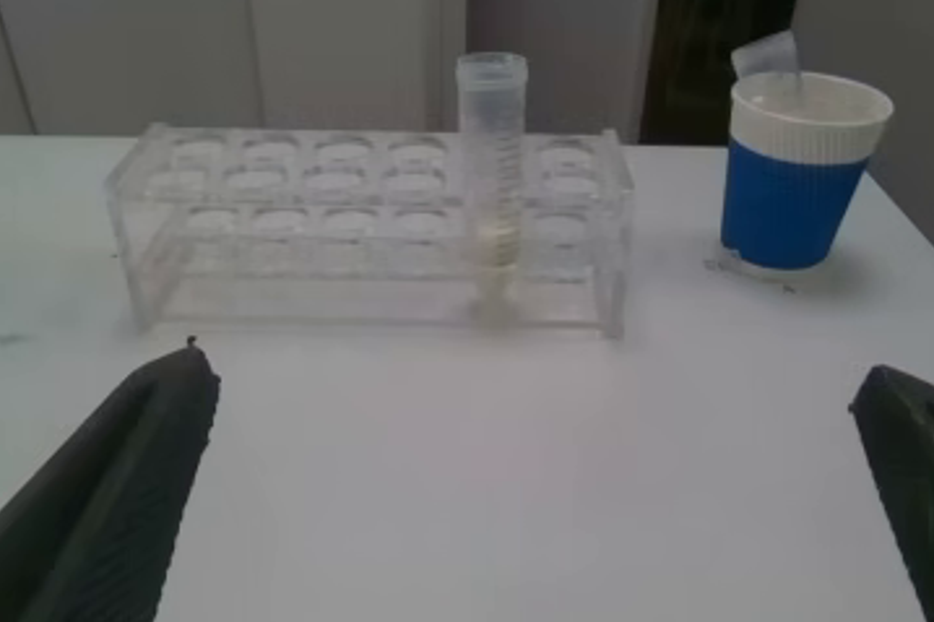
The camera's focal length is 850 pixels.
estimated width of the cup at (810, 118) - 6 cm.
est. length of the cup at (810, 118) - 10 cm.
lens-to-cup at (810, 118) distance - 43 cm.
